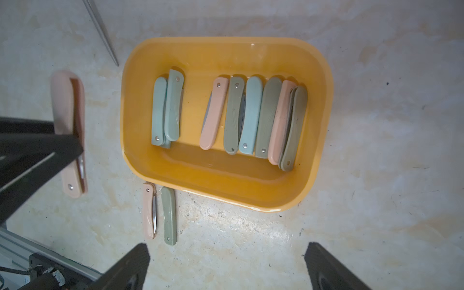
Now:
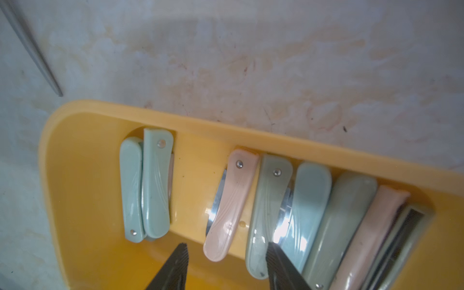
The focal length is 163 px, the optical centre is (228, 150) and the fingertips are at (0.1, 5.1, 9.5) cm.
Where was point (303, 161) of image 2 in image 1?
[249, 78]
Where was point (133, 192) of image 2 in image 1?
[159, 109]
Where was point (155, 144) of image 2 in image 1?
[174, 79]
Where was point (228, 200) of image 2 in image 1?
[213, 107]
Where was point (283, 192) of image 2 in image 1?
[240, 97]
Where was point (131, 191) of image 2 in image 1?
[158, 108]
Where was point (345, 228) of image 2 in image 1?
[270, 114]
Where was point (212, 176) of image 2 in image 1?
[204, 99]
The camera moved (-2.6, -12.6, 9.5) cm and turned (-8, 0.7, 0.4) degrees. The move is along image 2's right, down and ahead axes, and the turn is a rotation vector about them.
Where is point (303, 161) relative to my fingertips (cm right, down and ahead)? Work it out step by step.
In image 1: (249, 78)
Lens distortion: small, but non-square pixels can throw off triangulation
Depth: about 11.0 cm
Right of the camera = (x - centre x) * depth / focal length = (303 - 228) * 11.0 / 163 = 5.1 cm
Down from the camera = (y - centre y) * depth / focal length = (161 - 150) * 11.0 / 163 = 0.7 cm
From the fingertips = (right, down, depth) - fingertips = (5.1, 0.7, 11.0) - (0.1, 5.1, 9.5) = (5.0, -4.4, 1.5) cm
Between the fingers? no
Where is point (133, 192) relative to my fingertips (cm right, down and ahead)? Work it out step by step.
In image 1: (159, 109)
Lens distortion: small, but non-square pixels can throw off triangulation
Depth: about 14.1 cm
Right of the camera: about -8.3 cm
Down from the camera: about 3.4 cm
From the fingertips = (right, down, depth) - fingertips = (-8.3, 3.4, 14.1) - (0.1, 5.1, 9.5) = (-8.4, -1.7, 4.6) cm
Between the fingers? no
